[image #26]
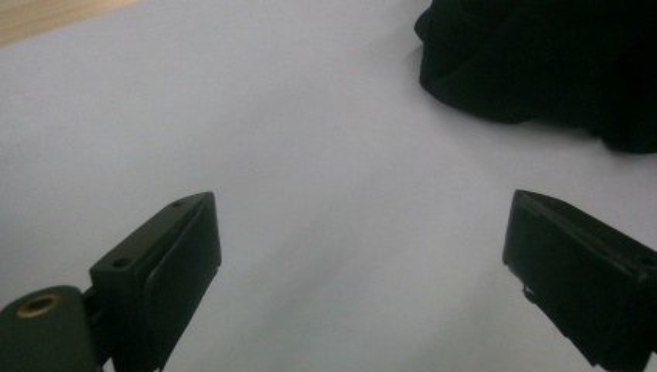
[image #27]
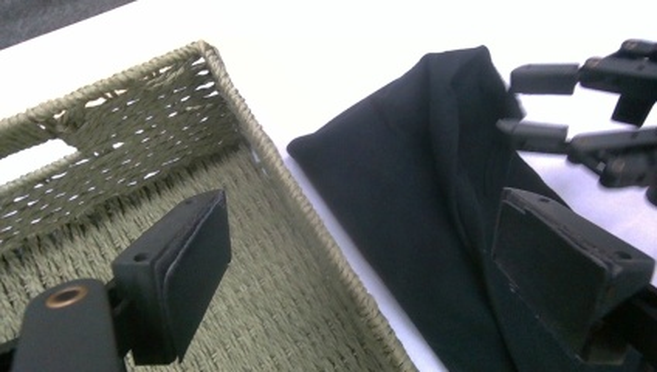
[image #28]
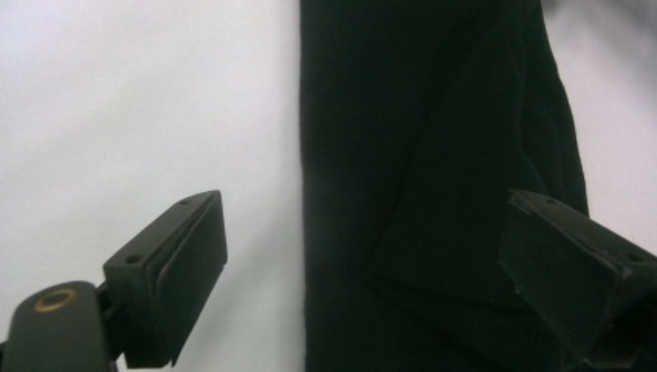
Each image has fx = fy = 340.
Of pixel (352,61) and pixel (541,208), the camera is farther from pixel (352,61).
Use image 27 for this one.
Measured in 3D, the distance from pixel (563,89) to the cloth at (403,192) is 133 mm.
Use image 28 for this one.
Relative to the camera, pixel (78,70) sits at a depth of 156 mm.
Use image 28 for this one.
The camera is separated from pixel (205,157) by 157 mm.
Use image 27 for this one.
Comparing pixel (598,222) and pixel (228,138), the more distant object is pixel (598,222).
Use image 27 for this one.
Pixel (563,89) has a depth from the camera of 229 mm.
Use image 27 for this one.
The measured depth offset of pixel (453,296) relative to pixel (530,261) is 182 mm.
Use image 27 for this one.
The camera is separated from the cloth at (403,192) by 283 mm.
